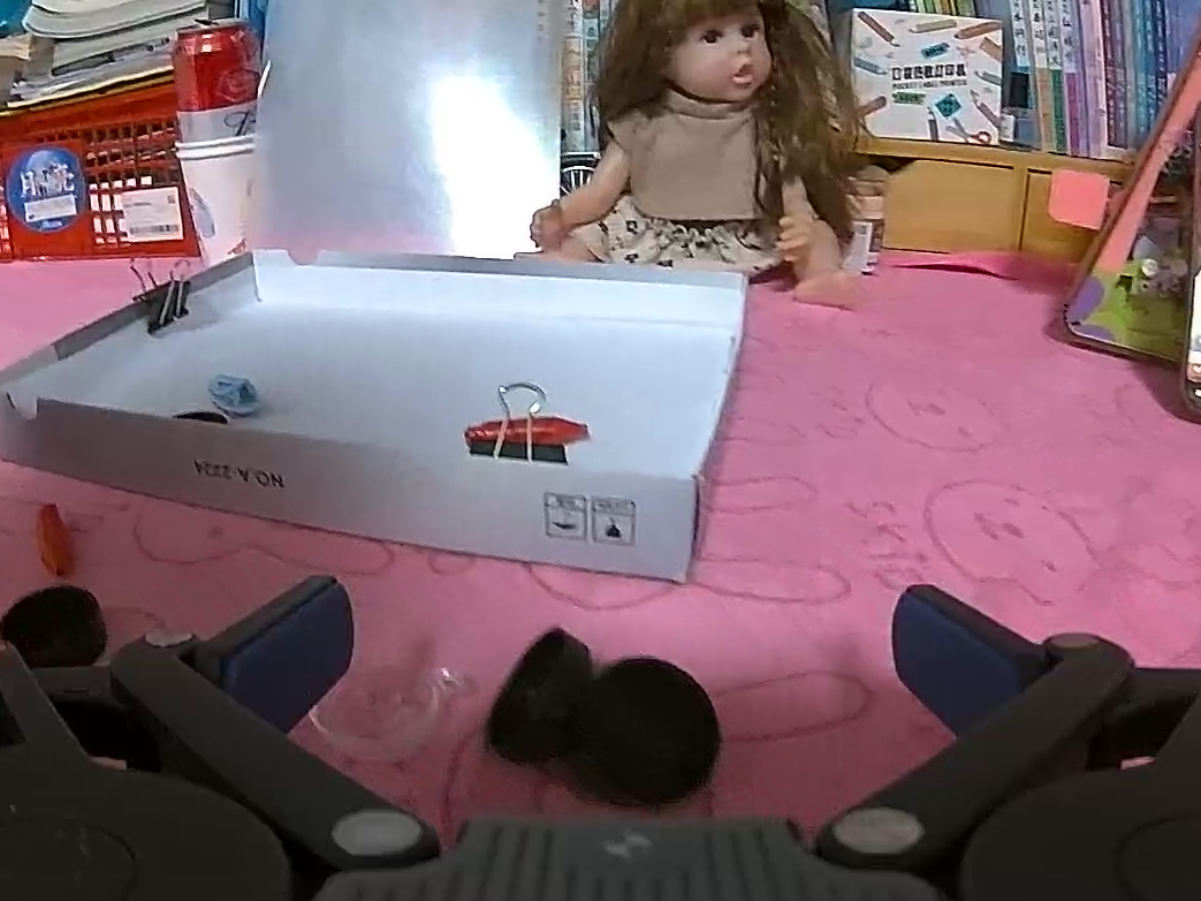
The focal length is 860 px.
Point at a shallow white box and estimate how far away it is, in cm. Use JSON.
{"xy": [367, 360], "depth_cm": 40.6}
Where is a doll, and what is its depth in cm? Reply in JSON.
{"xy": [720, 84], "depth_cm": 51.1}
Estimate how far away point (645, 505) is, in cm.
24.0
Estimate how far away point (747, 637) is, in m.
0.230
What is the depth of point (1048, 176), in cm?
58.1
